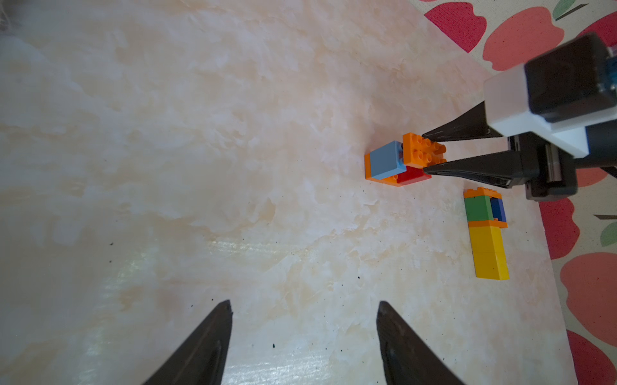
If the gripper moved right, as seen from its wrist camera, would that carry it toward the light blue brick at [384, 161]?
Yes.
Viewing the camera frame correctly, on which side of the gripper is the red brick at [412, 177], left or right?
Right.
